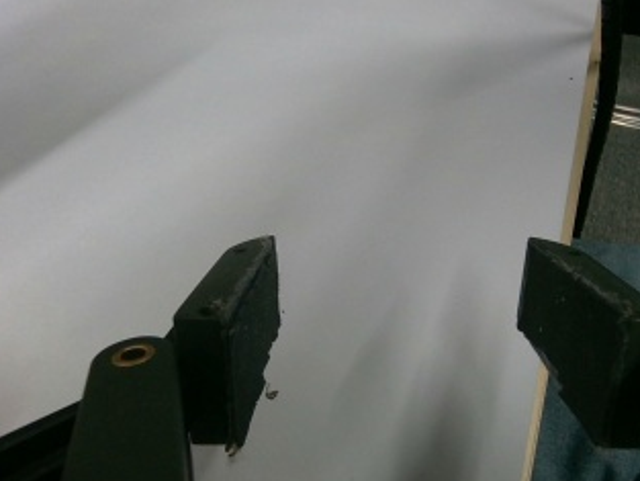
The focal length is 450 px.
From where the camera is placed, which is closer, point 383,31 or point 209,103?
point 209,103

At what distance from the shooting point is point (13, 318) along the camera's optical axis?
0.160 metres

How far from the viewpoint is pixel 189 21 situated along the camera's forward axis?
28.4 cm

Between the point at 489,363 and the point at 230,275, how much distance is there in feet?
0.292

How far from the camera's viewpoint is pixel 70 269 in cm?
17.1

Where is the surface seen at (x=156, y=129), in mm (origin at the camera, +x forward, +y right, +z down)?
(218, -77, -52)

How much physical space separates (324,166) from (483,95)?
3.58 inches

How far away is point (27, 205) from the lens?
19.4 cm

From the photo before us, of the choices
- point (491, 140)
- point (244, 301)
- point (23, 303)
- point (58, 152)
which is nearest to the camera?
point (244, 301)

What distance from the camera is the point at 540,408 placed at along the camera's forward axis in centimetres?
12.3

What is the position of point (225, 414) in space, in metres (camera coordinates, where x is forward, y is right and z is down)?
(0.072, -0.015, 0.028)

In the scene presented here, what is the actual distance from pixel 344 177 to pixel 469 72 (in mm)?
99

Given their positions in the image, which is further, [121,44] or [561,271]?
[121,44]

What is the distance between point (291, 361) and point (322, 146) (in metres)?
0.101

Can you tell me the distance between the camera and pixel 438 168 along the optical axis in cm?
18.4

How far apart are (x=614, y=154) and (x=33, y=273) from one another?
51.71 inches

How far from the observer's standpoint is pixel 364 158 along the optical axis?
0.631 feet

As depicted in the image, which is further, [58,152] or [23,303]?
[58,152]

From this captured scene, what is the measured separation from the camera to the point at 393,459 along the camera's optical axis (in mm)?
118

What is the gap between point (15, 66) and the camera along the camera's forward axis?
26.6cm

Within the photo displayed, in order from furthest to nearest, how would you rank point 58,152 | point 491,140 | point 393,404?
point 58,152
point 491,140
point 393,404

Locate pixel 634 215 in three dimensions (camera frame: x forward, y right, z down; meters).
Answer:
(0.982, 0.748, -0.059)
